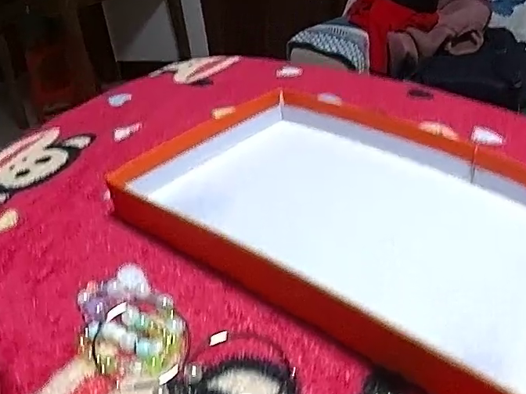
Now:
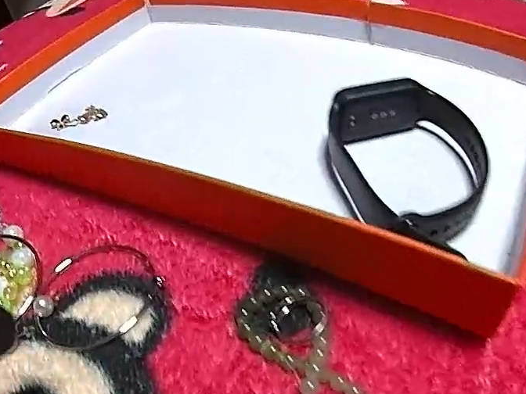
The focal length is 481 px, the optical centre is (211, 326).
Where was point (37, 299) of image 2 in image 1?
[187, 366]
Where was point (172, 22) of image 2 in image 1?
[301, 125]
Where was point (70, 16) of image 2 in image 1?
[200, 87]
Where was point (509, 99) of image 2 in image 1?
out of view
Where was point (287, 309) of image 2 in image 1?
out of view
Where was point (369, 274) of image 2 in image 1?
out of view
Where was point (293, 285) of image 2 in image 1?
out of view
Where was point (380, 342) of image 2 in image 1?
out of view
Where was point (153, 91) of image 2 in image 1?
[287, 195]
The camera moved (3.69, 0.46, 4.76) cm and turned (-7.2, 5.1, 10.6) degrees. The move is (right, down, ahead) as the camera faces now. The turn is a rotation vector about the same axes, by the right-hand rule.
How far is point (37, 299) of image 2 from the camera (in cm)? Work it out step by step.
In image 1: (187, 366)
Lens distortion: too large to triangulate
Depth ≈ 17.8 cm
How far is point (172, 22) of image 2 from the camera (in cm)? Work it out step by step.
In image 1: (301, 125)
Lens distortion: too large to triangulate
Depth ≈ 31.7 cm
